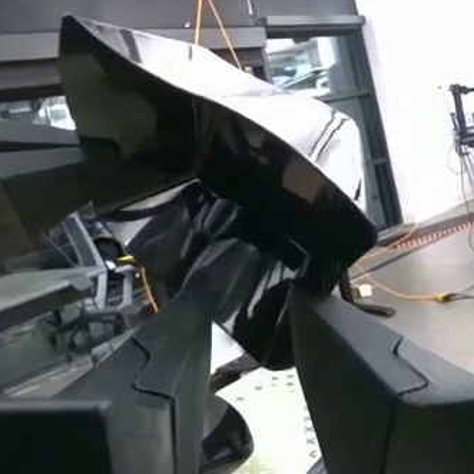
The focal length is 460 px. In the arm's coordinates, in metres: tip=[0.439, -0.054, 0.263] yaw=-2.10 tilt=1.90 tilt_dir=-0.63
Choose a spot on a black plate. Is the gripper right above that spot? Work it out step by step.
Black plate: pixel (218, 145)
Spot straight below the gripper: (256, 294)
Error right in the picture ~ 0.000 m
Error up in the picture ~ 0.007 m
Picture right, in the arm's axes = (cos(yaw), sin(yaw)) = (cos(-2.10), sin(-2.10)) = (-0.505, -0.863)
Picture up, in the arm's axes = (-sin(yaw), cos(yaw)) = (0.863, -0.505)
Move = error right * picture right + error up * picture up = 0.000 * (-0.505, -0.863) + 0.007 * (0.863, -0.505) = (0.006, -0.004) m
New position = tip + move = (0.439, -0.054) + (0.006, -0.004) = (0.445, -0.058) m
Length of the move = sqrt(0.006**2 + (-0.004)**2) = 0.007 m
Lined up (within 0.02 m)? 0.007 < 0.02, so yes
